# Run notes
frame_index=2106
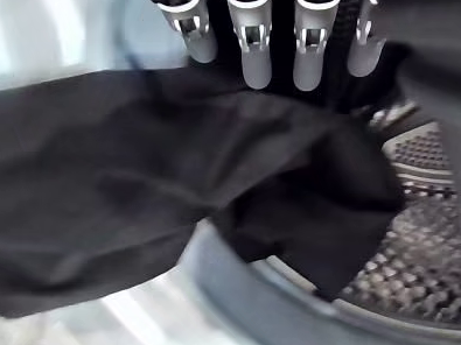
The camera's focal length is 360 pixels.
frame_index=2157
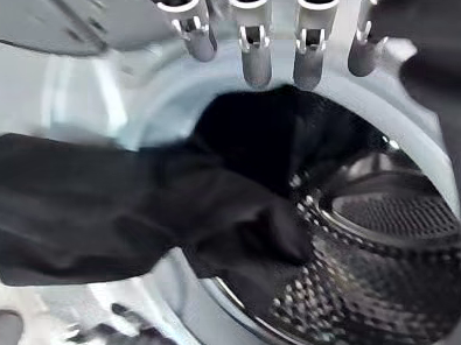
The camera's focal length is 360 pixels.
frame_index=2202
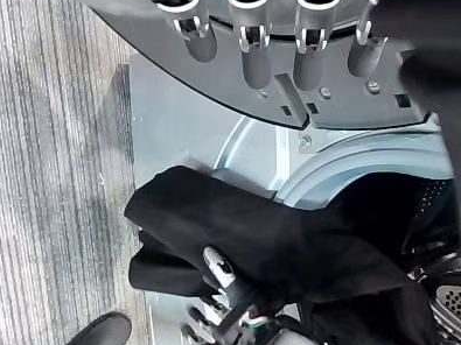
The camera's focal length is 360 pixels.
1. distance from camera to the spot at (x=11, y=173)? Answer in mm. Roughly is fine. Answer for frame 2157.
368 mm
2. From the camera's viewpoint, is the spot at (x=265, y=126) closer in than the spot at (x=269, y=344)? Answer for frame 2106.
yes
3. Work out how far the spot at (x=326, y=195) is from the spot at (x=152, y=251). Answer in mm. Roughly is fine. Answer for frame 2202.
248 mm
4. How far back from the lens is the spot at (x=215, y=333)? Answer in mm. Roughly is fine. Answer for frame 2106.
284 mm
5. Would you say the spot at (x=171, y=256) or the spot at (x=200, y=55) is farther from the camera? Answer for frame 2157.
the spot at (x=171, y=256)
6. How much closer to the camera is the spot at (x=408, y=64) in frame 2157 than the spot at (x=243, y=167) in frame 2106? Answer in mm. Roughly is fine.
155 mm
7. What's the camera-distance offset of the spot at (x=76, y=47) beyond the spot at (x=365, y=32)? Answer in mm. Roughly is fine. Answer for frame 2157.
135 mm
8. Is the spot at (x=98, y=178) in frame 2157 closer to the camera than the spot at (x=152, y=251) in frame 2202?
yes
